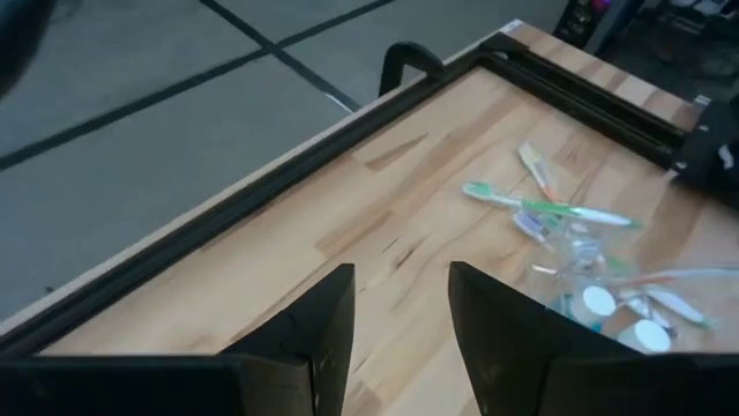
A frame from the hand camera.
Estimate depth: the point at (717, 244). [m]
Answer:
0.424
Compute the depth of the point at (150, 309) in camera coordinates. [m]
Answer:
0.322
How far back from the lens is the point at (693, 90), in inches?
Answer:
72.2
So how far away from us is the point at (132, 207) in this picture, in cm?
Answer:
138.9
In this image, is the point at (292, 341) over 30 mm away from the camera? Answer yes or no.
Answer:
Yes.
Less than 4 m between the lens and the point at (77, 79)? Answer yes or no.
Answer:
Yes.
